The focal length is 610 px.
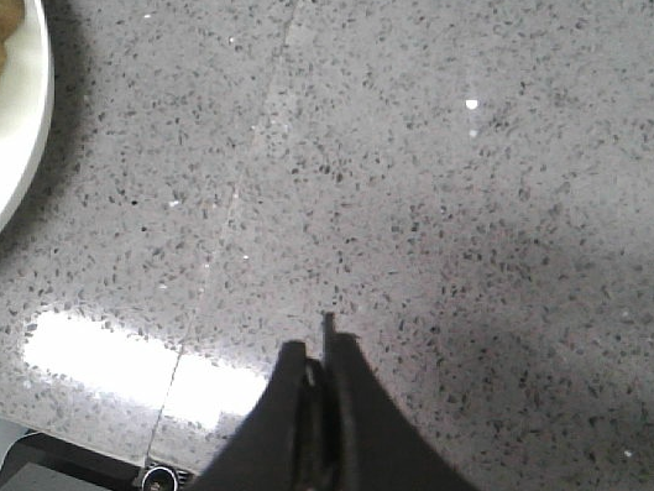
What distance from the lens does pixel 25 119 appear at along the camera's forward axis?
218 millimetres

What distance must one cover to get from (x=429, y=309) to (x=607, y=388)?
0.060m

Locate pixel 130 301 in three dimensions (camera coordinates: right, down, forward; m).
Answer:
(-0.069, 0.019, 0.213)

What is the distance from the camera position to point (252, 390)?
0.677 ft

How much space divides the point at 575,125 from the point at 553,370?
8.4 cm

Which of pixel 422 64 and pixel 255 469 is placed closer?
pixel 255 469

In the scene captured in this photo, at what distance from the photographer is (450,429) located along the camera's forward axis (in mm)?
202

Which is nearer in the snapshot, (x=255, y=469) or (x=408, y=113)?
(x=255, y=469)

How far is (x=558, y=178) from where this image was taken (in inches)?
8.34

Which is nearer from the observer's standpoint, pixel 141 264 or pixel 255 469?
pixel 255 469

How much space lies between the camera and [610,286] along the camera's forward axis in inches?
8.10

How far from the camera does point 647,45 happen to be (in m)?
0.217

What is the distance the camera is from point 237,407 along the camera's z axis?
0.675 ft

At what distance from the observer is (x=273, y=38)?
0.739 ft

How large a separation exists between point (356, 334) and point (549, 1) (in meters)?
0.139

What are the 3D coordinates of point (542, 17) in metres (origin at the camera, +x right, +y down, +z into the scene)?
(0.078, -0.082, 0.221)
